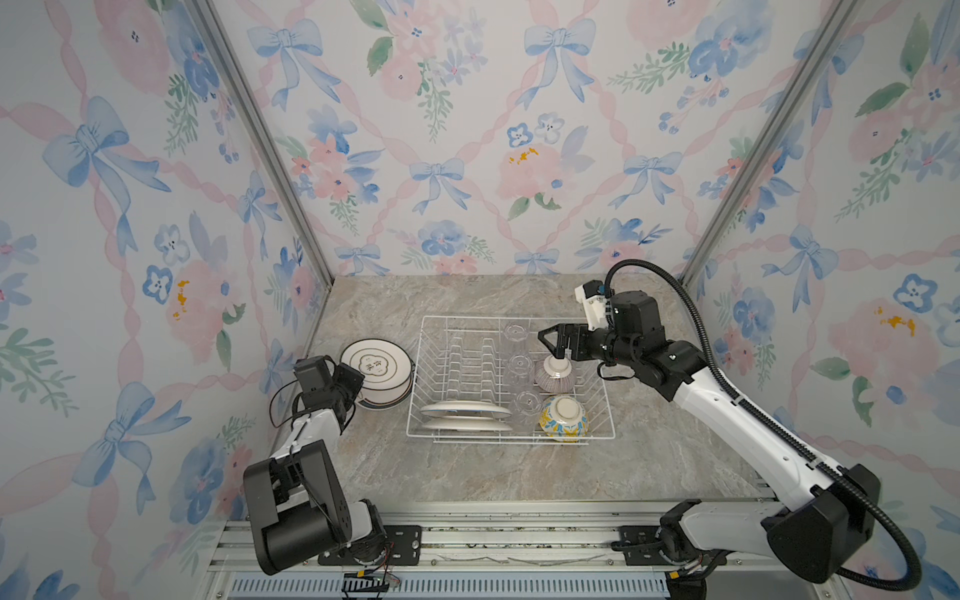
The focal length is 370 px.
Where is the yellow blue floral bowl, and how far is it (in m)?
(563, 418), 0.852 m
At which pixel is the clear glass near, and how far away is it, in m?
(519, 409), 0.817 m
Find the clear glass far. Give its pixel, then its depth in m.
(515, 332), 0.961 m
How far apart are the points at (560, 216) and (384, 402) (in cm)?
70.4
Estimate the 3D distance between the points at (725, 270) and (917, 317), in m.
0.509
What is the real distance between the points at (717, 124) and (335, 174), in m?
0.946
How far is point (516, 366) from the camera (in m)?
0.901
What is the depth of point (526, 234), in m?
1.126
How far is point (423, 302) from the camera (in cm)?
116.7
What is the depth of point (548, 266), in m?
1.224
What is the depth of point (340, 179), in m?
0.989
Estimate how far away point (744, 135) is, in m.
0.895
